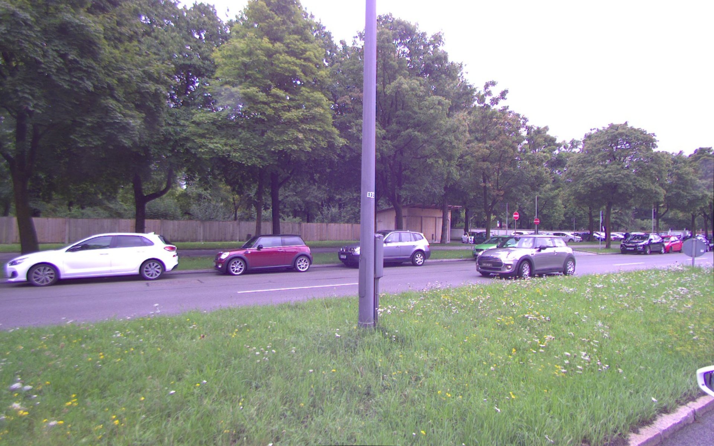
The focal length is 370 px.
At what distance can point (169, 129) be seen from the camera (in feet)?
55.0

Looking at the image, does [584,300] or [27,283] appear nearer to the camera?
[584,300]

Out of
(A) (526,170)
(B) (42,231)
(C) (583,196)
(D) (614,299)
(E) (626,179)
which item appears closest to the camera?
(D) (614,299)

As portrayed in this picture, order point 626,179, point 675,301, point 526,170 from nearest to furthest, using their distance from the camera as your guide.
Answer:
point 675,301, point 526,170, point 626,179

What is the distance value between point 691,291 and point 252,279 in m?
10.3

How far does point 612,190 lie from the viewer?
113 feet

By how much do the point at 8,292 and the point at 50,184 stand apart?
13252 mm

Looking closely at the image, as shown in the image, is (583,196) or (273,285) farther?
(583,196)

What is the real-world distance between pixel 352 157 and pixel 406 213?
12773 millimetres

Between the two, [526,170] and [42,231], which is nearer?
[526,170]

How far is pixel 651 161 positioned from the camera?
29912 millimetres

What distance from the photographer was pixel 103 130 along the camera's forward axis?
11.1 metres

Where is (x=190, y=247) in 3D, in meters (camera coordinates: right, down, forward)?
(-9.60, 1.20, 20.79)

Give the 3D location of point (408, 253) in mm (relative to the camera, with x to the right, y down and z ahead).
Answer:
(2286, 1254, 17068)

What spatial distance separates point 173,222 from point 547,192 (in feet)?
127

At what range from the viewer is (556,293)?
698 centimetres

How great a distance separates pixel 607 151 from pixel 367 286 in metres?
33.1

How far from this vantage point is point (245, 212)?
7317 centimetres

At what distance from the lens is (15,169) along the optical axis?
12.7 metres

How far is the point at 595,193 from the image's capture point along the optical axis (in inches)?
1285

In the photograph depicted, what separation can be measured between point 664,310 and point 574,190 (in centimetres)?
3187

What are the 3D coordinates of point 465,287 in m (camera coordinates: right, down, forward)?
(2.08, 1.18, 7.19)

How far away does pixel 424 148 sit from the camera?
1823 cm
